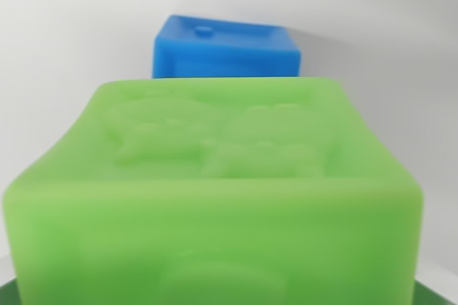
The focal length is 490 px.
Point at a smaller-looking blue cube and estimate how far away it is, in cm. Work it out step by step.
Location: (194, 46)
Endpoints: (155, 46), (295, 46)
Size in the image = 295 - 155 = 140 px
Real size ~ 5.3 cm
Distance from the camera = focal length * real size / size in the image = 490 * 5.3 / 140 = 18.6 cm
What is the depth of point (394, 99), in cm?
23.7
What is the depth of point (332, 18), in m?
0.23
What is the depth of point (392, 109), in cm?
23.8
